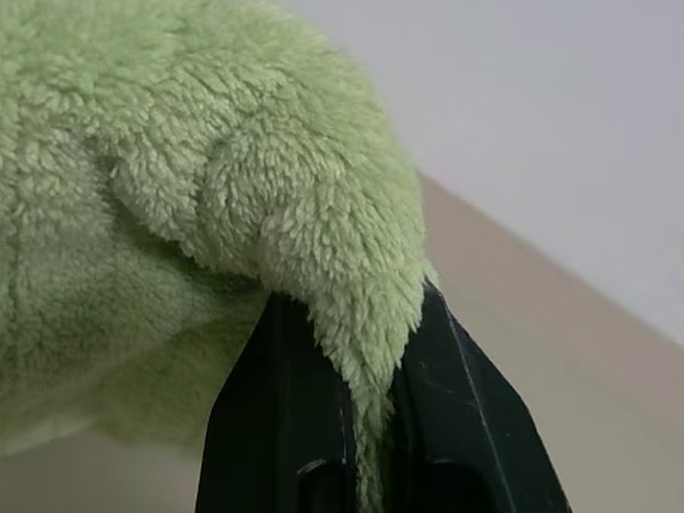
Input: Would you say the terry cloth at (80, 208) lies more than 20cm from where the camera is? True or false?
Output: False.
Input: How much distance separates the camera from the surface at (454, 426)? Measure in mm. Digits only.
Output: 65
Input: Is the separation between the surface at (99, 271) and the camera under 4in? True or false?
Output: True.
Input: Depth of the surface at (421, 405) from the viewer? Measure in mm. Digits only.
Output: 66
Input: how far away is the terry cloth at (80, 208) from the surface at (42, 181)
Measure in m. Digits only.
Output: 0.006
